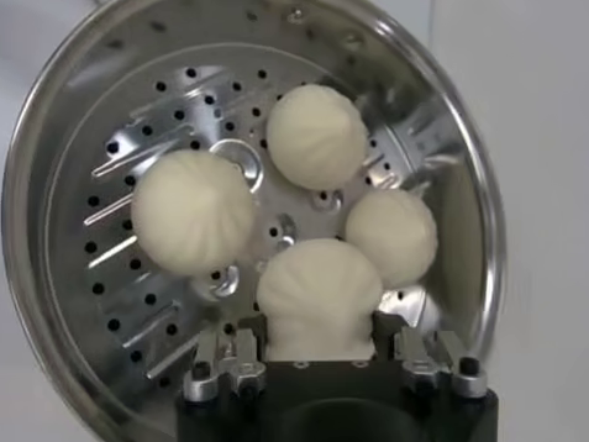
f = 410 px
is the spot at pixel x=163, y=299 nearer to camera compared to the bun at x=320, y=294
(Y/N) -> N
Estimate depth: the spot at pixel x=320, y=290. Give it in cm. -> 22.0 cm
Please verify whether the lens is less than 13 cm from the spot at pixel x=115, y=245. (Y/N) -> N
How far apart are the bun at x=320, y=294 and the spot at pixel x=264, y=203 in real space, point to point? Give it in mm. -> 100 mm
